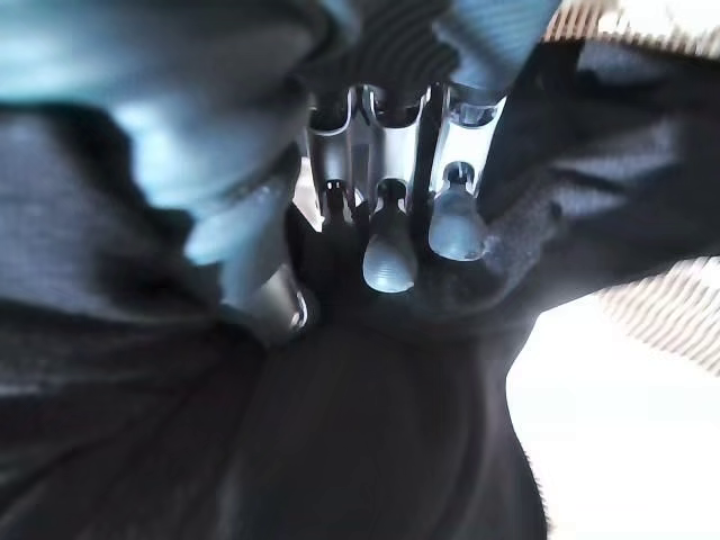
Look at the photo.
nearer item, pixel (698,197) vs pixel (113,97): pixel (113,97)
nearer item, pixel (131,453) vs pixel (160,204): pixel (160,204)
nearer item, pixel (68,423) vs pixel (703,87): pixel (68,423)
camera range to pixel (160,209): 46 millimetres
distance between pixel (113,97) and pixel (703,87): 175 millimetres
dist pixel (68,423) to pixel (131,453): 17 millimetres
